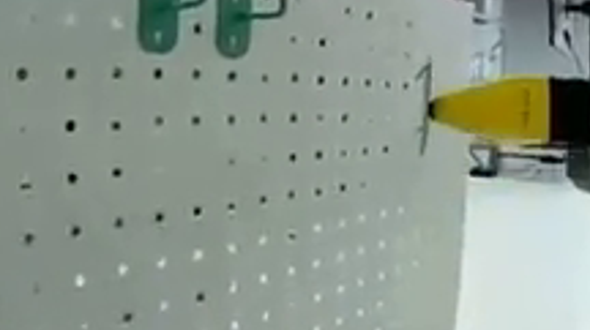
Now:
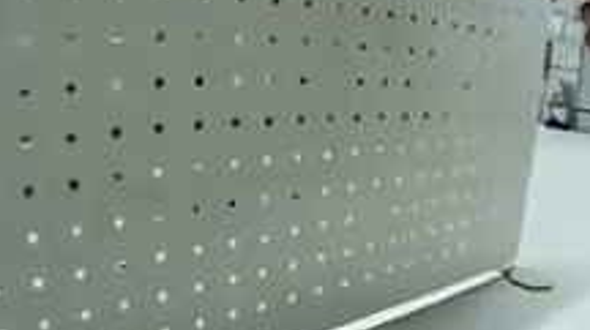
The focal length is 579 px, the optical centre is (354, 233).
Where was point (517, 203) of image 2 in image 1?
[449, 292]
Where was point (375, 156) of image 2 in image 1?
[291, 279]
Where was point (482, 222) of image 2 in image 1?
[414, 309]
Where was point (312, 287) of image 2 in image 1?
out of view
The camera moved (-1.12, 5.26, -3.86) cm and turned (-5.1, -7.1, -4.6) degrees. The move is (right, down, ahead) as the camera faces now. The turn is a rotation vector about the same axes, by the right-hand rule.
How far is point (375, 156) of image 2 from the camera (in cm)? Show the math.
Same point in image 1: (291, 279)
Lens distortion: small
With the camera's turn undone = (291, 279) rotated by (5.1, 7.1, 4.6) degrees = (362, 225)
Disparity in y = 225 − 156 = 69 px
Pixels from centre = 225 − 233 = -8 px
Depth = (focal length × move down − pixels from centre × move ahead) ÷ disparity = (579 × 5.26 − (-8) × (-3.86)) ÷ 69 = (3045.54 − 30.88) ÷ 69 = 3014.66 ÷ 69 = 43.7 cm
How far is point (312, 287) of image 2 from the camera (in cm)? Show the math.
Same point in image 1: out of view, so can't triangulate
Estimated depth ≈ 43.2 cm
